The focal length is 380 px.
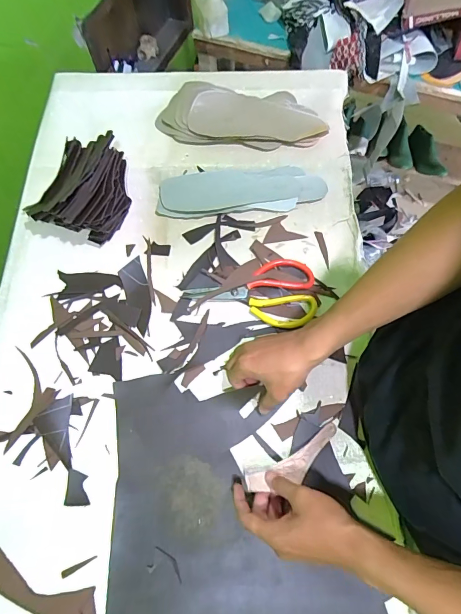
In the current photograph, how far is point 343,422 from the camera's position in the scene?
20.92 inches

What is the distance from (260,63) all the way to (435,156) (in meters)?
0.640

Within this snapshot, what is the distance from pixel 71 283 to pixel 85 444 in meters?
0.256

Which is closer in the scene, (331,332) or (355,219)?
(331,332)

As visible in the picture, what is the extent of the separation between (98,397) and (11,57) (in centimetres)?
84.1

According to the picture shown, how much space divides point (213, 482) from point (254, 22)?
112.4cm

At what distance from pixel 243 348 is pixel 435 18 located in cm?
92.1

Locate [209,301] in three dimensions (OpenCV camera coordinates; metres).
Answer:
(-0.034, -0.008, 0.598)

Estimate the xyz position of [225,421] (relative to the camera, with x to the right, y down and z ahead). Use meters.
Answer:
(-0.007, 0.161, 0.529)

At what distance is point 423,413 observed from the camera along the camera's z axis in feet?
1.217

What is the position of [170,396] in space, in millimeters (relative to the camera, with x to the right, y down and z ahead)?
(-87, 129, 543)

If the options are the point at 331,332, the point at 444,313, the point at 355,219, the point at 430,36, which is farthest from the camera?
the point at 430,36

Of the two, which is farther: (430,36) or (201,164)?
(430,36)

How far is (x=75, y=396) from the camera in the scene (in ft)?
1.799

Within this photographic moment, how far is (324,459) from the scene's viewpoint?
51.6cm

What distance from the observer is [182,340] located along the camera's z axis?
57.9 cm

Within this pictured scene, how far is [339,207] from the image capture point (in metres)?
0.663

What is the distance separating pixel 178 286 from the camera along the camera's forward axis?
0.613 meters

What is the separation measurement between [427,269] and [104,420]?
0.456 m

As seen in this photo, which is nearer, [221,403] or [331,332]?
[331,332]

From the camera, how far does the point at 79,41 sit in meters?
1.093

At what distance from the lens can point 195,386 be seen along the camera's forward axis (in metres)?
0.551

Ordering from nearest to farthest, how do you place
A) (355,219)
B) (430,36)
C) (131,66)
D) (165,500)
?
(165,500) < (355,219) < (430,36) < (131,66)
